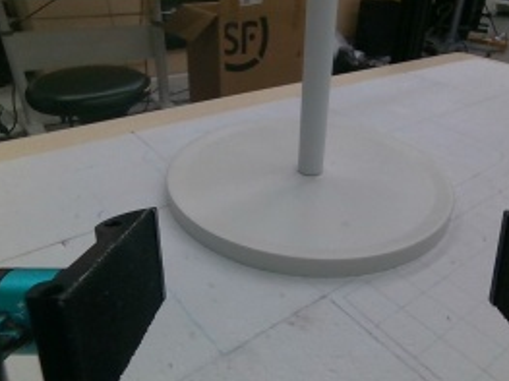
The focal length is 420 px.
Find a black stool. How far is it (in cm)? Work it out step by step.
Pixel: (91, 93)
Edge pixels: (28, 100), (147, 87)
Size in the image = √((147 − 28)² + (100 − 87)²) = 120 px
Actual size ≈ 29.0 cm
Distance from the camera = focal length × actual size ÷ size in the image = 420 × 29.0 ÷ 120 = 101.5 cm
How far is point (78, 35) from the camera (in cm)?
166.1
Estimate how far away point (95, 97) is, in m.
1.026
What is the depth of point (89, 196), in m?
0.291
